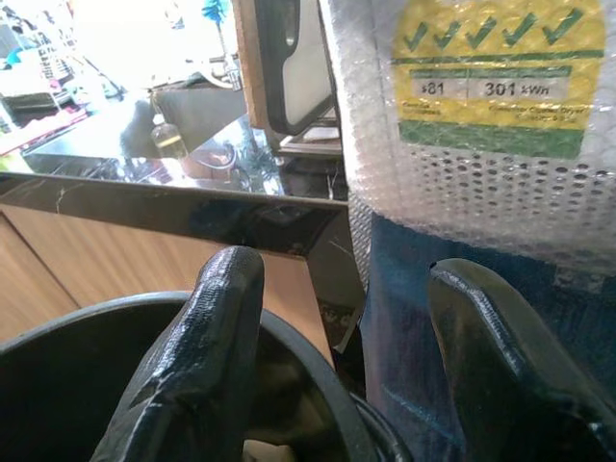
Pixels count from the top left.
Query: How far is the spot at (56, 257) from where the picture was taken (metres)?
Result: It's roughly 0.920 m from the lens.
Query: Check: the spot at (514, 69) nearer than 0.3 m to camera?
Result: yes
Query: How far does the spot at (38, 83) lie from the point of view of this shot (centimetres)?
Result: It's about 115.4 cm away.
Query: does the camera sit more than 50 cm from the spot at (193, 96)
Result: yes
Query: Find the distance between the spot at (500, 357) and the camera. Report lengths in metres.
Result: Roughly 0.065 m from the viewpoint.
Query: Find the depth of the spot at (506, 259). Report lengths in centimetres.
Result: It's 22.5 cm away.
